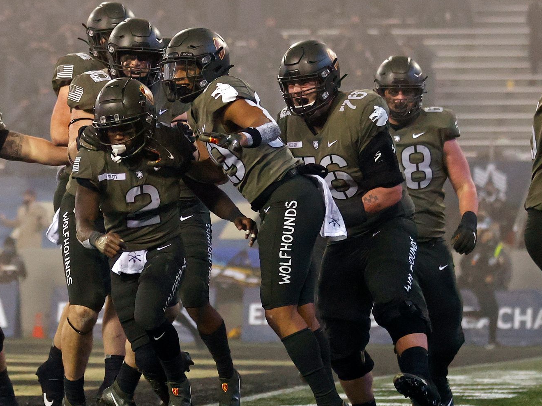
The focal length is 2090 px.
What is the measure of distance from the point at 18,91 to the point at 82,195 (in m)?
23.5

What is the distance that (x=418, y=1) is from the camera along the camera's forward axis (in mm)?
33195

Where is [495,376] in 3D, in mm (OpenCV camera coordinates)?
(1856, 1432, 17252)

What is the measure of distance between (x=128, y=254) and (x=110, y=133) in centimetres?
54

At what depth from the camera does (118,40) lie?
10115 millimetres

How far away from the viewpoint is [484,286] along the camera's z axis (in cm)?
2618

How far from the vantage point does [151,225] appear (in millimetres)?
8977

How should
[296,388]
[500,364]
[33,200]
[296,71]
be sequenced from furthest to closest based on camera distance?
[33,200], [500,364], [296,388], [296,71]

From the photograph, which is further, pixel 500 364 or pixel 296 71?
pixel 500 364

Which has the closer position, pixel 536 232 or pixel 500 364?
pixel 536 232

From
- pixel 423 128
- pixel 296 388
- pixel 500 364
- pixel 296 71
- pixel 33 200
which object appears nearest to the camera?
pixel 296 71

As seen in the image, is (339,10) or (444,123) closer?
(444,123)

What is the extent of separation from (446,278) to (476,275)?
15.2 metres

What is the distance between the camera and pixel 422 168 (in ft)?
37.8

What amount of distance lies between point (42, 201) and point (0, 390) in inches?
718

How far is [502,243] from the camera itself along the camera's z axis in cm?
2676

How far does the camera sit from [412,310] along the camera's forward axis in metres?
9.02

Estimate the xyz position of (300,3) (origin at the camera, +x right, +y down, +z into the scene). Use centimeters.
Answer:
(47, -320, 3351)

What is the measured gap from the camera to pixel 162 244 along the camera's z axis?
8.95m

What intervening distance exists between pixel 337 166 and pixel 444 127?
8.32 ft

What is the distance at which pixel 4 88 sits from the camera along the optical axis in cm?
3243

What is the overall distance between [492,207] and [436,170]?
15.8 m

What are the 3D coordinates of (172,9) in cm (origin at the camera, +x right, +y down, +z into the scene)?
(-158, -312, 3363)
